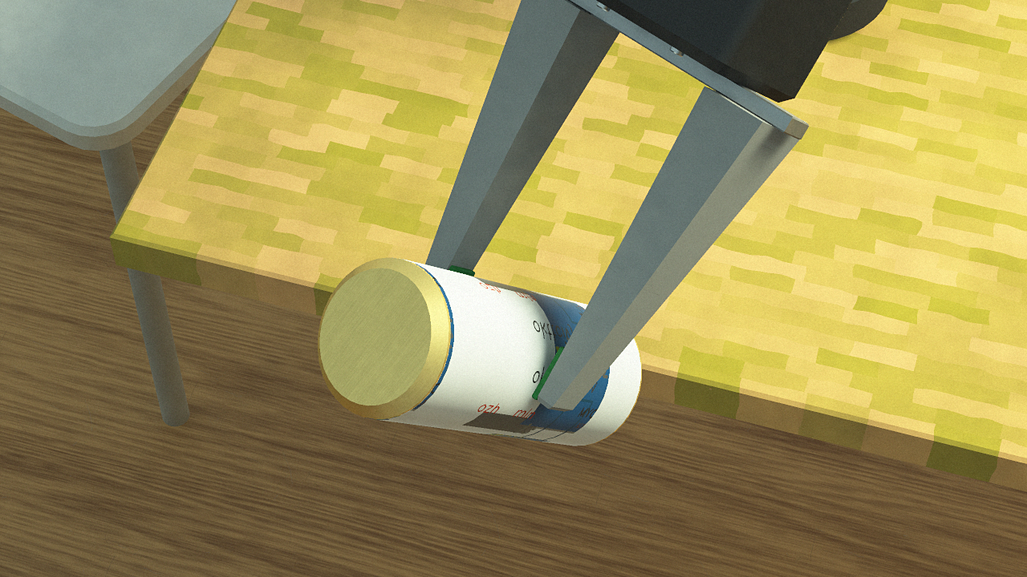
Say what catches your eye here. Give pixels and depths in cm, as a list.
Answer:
- can (461, 355): 65.9 cm

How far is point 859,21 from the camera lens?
46.83 inches

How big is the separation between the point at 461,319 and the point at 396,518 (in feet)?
4.55

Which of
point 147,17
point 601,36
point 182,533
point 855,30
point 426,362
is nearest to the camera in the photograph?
point 426,362

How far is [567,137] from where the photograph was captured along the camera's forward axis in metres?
1.15

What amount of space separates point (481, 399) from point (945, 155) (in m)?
0.54

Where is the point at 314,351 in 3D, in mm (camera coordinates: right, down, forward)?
(-209, 66, 2146)

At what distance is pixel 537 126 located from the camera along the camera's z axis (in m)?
0.72

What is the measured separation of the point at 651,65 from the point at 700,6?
20.71 inches

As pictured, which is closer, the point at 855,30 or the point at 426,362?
the point at 426,362

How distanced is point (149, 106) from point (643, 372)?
2.644ft

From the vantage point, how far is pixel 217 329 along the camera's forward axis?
2162mm

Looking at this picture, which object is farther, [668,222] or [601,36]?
[601,36]

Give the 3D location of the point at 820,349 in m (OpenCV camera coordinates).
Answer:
(0.159, 0.032, 1.063)

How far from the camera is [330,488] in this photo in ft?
6.71

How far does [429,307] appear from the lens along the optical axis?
653 mm

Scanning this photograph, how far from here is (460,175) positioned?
725 millimetres

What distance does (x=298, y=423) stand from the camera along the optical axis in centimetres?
209.2
